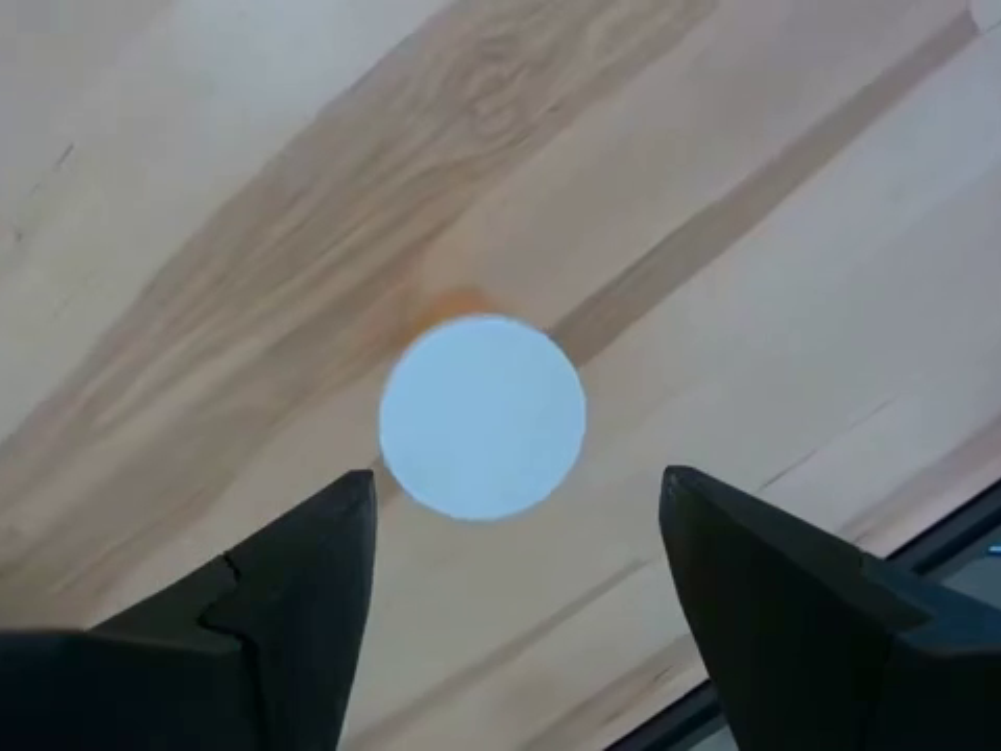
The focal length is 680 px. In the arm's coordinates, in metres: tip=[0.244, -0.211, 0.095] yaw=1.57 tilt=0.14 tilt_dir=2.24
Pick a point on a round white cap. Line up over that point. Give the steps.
Round white cap: at (482, 414)
Going straight down, the gripper lands at: (488, 430)
Offset right in the picture: about -0.001 m
Offset up in the picture: about 0.004 m
Picture right, in the arm's axes = (cos(yaw), sin(yaw)) = (cos(1.57), sin(1.57)) = (0.001, 1.000)
Picture up, in the arm's axes = (-sin(yaw), cos(yaw)) = (-1.000, 0.001)
Move = offset right * picture right + offset up * picture up = -0.001 * (0.001, 1.000) + 0.004 * (-1.000, 0.001) = (-0.004, -0.001) m
Goal = tip + move = (0.244, -0.211) + (-0.004, -0.001) = (0.240, -0.212) m
Length of the move = sqrt((-0.004)^2 + (-0.001)^2) = 0.004 m
Lined up before moving (within 0.02 m)? 0.004 < 0.02, so yes
